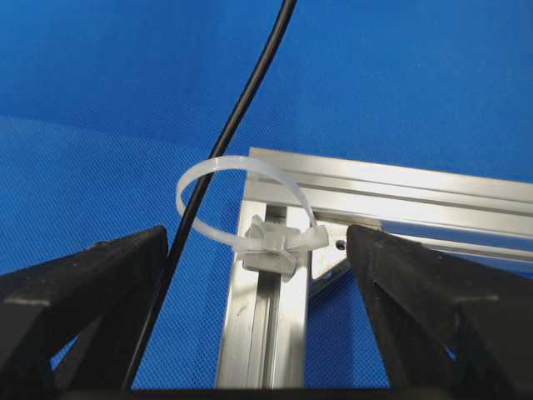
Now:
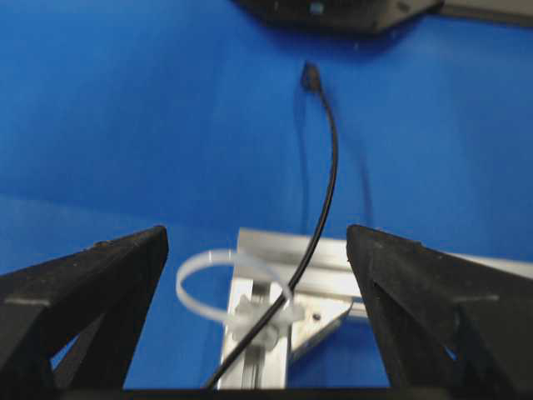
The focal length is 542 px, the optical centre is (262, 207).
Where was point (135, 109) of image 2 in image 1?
[132, 17]
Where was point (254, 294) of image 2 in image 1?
[268, 217]
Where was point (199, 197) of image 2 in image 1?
[205, 114]
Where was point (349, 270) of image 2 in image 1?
[379, 191]
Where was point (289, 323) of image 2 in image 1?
[309, 250]
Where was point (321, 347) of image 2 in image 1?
[343, 281]
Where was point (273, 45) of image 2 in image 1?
out of view
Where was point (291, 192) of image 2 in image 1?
[310, 109]
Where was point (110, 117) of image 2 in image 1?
[104, 25]
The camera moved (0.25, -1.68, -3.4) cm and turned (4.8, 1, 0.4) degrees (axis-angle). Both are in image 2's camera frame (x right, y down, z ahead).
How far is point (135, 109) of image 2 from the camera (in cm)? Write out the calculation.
Match in image 1: (132, 17)
Lens distortion: small
With the camera's turn undone = (132, 17) rotated by (-4.8, -1, -0.4) degrees = (124, 67)
Parallax in y = 67 - 109 = -42 px
Pixels from centre = 67 - 207 = -140 px
Depth = (focal length * move down - pixels from centre * move ahead) / parallax = (542 * (-1.68) - (-140) * (-3.4)) / (-42) = (-910.56 - 476) / (-42) = -1386.56 / (-42) = 33.0 cm
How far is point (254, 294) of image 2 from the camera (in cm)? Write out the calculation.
Match in image 1: (268, 217)
Lens distortion: small
With the camera's turn undone = (268, 217) rotated by (-4.8, -1, -0.4) degrees = (259, 263)
Parallax in y = 263 - 294 = -31 px
Pixels from centre = 263 - 207 = 56 px
Depth = (focal length * move down - pixels from centre * move ahead) / parallax = (542 * (-1.68) - 56 * (-3.4)) / (-31) = (-910.56 - (-190.4)) / (-31) = -720.16 / (-31) = 23.2 cm
